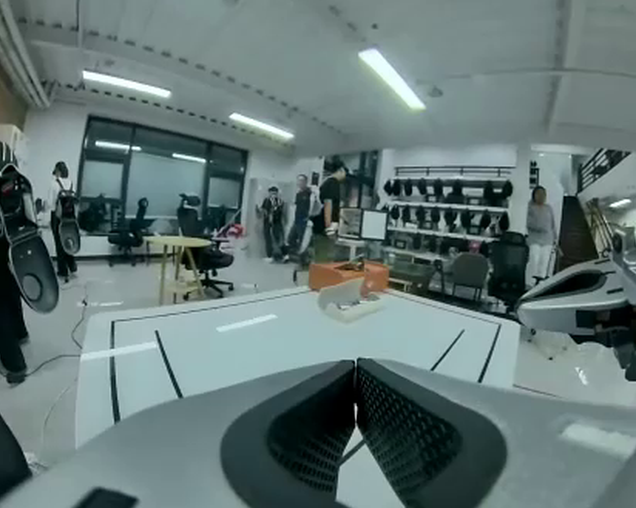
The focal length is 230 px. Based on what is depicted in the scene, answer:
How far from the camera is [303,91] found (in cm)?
299.3

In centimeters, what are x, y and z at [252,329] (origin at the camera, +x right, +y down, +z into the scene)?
(-12.8, 14.5, 44.2)

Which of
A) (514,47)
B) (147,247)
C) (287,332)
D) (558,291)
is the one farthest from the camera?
(147,247)

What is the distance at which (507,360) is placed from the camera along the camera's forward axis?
12.96 inches

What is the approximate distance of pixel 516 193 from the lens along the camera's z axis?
2.621 metres

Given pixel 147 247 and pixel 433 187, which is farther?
pixel 147 247

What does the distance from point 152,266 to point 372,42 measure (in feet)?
14.155

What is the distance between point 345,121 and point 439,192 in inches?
84.17

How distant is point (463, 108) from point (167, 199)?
5.351 metres

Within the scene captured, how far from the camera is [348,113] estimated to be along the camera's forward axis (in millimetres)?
3506

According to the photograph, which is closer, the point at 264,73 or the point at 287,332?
the point at 287,332

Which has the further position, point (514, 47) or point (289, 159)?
point (289, 159)

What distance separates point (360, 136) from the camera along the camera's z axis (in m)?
4.356

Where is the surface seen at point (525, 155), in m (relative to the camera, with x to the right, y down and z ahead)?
(3.039, -1.472, 2.453)

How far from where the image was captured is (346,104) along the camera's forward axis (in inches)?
125.65

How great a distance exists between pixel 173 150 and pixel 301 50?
10.872 feet

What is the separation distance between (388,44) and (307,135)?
103.99 inches

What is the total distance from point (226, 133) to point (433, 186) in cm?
423.8

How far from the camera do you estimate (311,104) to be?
132.69 inches

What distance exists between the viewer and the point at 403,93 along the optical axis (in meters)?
2.117

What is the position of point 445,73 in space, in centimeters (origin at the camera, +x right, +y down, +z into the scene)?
(136.7, -205.2, 194.0)

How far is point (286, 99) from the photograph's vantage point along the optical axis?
10.788 ft

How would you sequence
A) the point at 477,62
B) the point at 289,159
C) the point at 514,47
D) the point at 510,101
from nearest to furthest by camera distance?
the point at 514,47 → the point at 477,62 → the point at 510,101 → the point at 289,159
